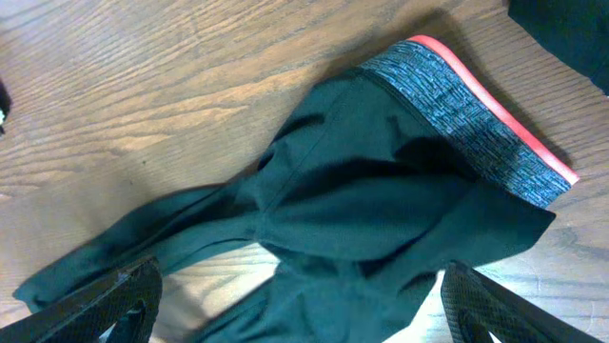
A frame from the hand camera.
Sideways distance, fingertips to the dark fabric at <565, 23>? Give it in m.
right 0.17 metres

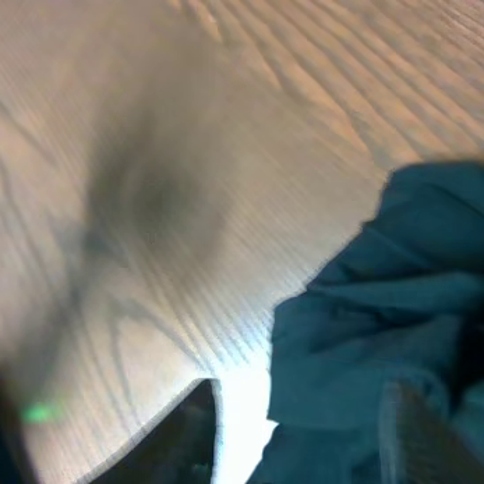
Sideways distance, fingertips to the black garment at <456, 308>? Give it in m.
right 0.07 metres

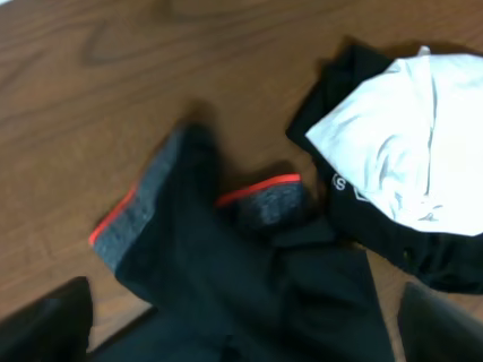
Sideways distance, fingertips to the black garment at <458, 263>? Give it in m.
right 0.19 metres

